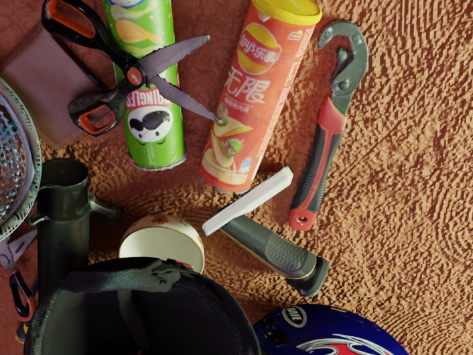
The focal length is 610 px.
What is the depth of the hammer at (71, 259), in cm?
89.6
